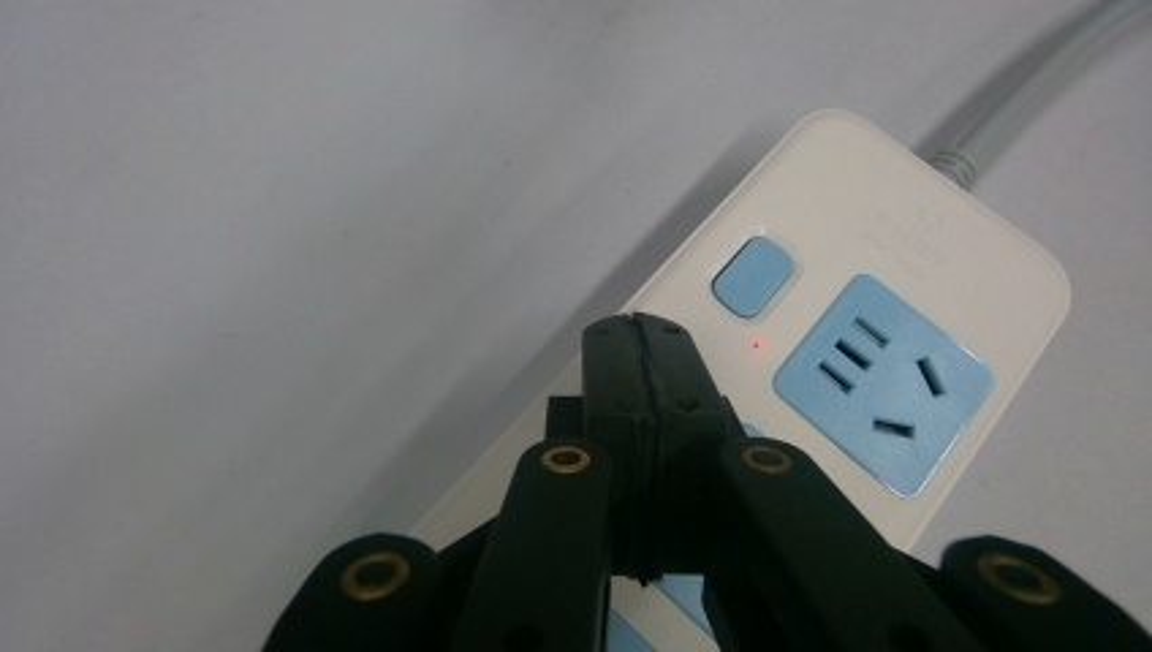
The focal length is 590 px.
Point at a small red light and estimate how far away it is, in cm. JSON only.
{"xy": [753, 343], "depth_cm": 11.9}
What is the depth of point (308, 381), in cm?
14.3
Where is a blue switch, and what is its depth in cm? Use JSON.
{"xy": [753, 275], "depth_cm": 12.3}
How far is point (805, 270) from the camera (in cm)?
12.4
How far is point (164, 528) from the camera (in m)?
0.132
